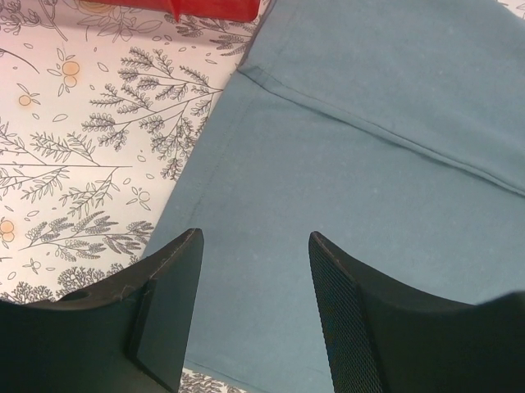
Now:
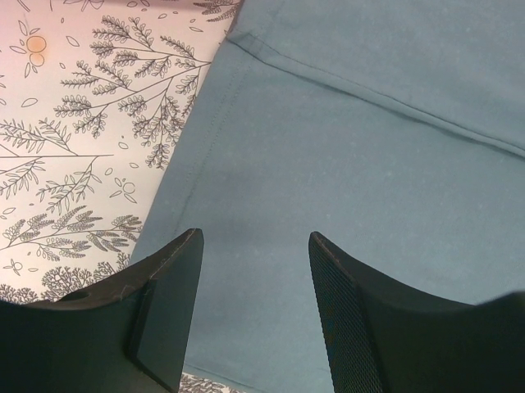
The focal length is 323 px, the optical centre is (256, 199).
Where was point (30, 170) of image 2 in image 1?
[56, 178]
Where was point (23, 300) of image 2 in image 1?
[38, 298]
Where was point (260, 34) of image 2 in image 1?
[266, 68]
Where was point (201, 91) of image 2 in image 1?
[213, 113]
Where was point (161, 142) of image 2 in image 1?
[175, 157]
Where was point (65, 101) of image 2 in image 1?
[92, 118]
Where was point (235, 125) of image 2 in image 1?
[242, 144]
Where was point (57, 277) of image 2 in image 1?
[73, 277]
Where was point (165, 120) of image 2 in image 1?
[180, 138]
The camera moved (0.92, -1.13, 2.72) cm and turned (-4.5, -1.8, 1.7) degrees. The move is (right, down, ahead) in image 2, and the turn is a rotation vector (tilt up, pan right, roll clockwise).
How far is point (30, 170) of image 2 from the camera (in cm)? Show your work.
In image 1: (56, 178)
Lens distortion: small
Without the rotation = (56, 178) rotated by (4.5, 1.8, -1.7) degrees = (67, 159)
Disparity in x = 67 - 30 = 37 px
Pixels from centre = 67 - 256 = -189 px
Depth = (focal length · move right - pixels from centre · move ahead) / disparity = (323 · 0.92 - (-189) · 2.72) / 37 = (297.16 - (-514.08)) / 37 = 811.24 / 37 = 21.9 cm
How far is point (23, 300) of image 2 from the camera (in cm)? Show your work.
In image 1: (38, 298)
Lens distortion: small
Without the rotation = (38, 298) rotated by (4.5, 1.8, -1.7) degrees = (59, 275)
Disparity in x = 59 - 23 = 36 px
Pixels from centre = 59 - 256 = -197 px
Depth = (focal length · move right - pixels from centre · move ahead) / disparity = (323 · 0.92 - (-197) · 2.72) / 36 = (297.16 - (-535.84)) / 36 = 833 / 36 = 23.1 cm
